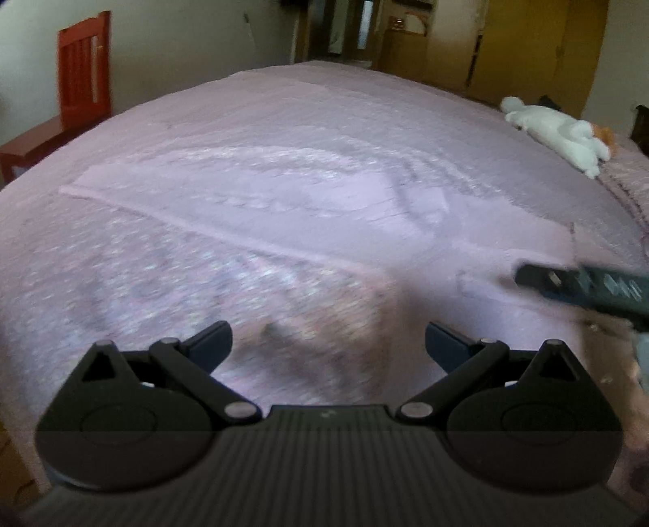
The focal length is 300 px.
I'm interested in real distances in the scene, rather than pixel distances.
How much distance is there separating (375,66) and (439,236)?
300.2 cm

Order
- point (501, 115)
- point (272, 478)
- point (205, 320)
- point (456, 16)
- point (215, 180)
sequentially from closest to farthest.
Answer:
point (272, 478) < point (205, 320) < point (215, 180) < point (501, 115) < point (456, 16)

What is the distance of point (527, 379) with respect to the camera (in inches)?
2.48

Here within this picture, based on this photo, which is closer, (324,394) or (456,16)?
(324,394)

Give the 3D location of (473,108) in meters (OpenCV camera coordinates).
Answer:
(0.609, -0.598, 1.061)

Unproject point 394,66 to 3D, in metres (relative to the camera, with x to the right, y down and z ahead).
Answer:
(0.642, -1.797, 2.497)

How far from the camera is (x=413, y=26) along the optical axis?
2.145 m

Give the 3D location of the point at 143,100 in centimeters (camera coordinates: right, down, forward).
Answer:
(-109.8, -89.3, 137.3)

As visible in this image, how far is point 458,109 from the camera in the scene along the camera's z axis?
0.937 m

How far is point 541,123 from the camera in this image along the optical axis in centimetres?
89.9

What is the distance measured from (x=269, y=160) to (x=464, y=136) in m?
0.519

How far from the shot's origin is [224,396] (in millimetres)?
65

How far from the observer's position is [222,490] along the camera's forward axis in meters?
0.035

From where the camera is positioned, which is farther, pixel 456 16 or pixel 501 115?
pixel 456 16

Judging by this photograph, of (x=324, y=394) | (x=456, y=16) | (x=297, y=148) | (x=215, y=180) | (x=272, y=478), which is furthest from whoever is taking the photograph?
(x=456, y=16)

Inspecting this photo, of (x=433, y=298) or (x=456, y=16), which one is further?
(x=456, y=16)

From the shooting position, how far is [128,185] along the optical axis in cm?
30.1

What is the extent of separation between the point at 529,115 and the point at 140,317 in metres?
1.403

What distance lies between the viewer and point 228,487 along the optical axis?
0.036 meters

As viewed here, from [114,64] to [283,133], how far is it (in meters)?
1.465

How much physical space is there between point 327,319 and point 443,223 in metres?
0.191

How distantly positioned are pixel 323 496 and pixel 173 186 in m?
0.347

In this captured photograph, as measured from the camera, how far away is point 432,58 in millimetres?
2180
